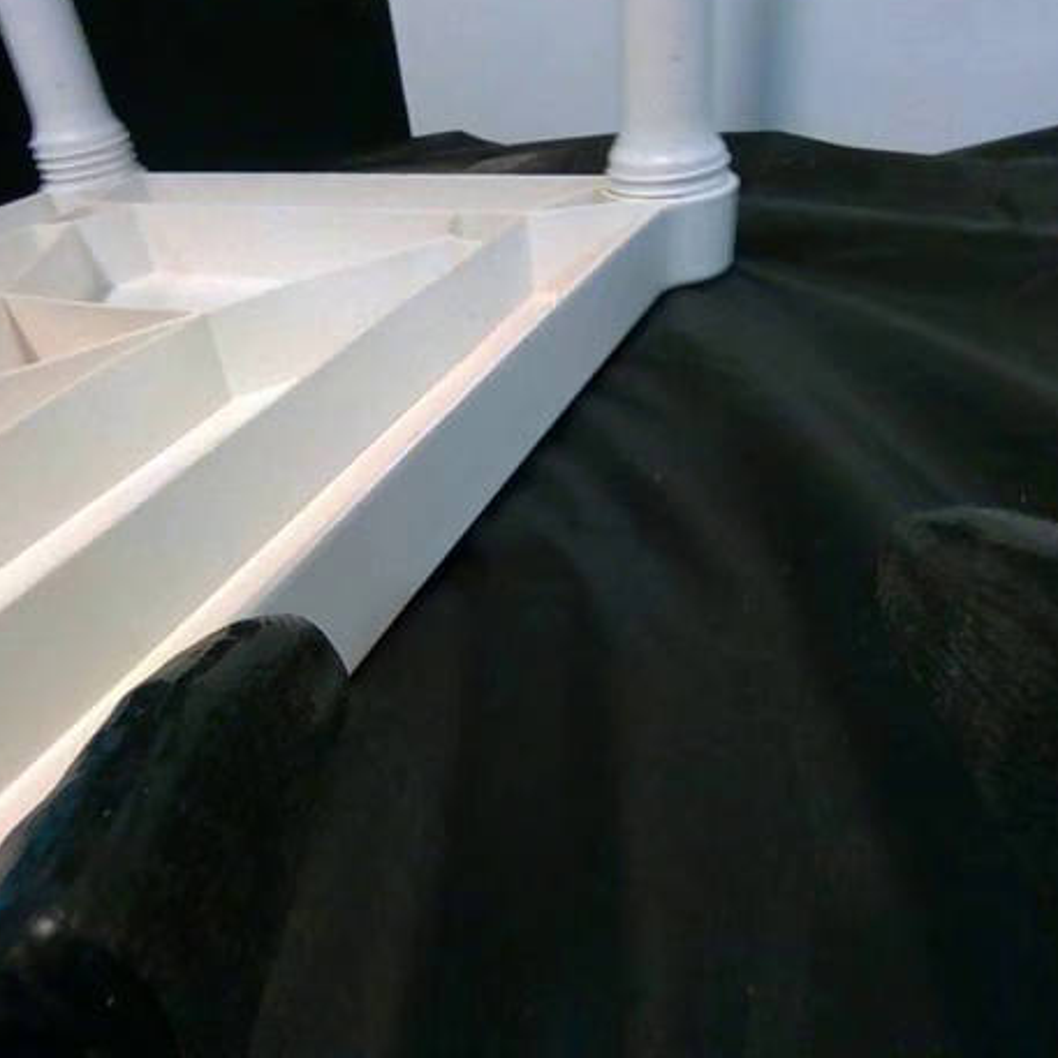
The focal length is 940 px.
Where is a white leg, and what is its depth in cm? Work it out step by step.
Location: (79, 142)
Endpoints: (16, 74), (89, 50)
Apparent span = √((89 - 16)² + (74 - 50)²) = 77 px
Physical span ≈ 3.3 cm
Depth = focal length × physical span / apparent span = 940 × 3.3 / 77 = 40.3 cm
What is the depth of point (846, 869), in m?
0.151
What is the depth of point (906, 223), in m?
0.394
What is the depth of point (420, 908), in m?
0.152
